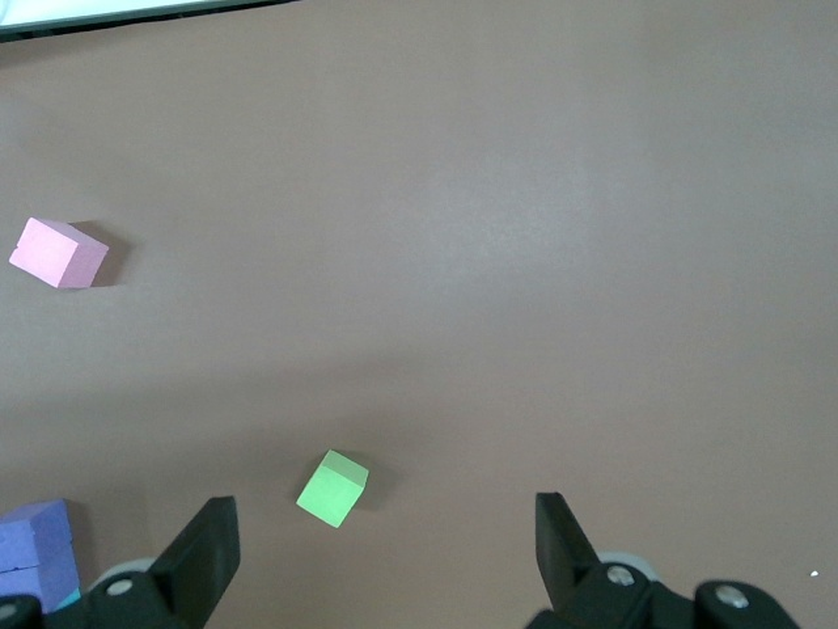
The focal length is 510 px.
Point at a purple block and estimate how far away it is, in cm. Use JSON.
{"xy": [33, 530], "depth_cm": 61.0}
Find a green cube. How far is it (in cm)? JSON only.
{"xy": [335, 485], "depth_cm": 61.1}
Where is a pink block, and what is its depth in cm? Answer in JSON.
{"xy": [62, 256], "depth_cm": 58.4}
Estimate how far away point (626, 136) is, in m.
0.634
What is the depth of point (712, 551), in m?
0.667
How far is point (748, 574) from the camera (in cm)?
66.9
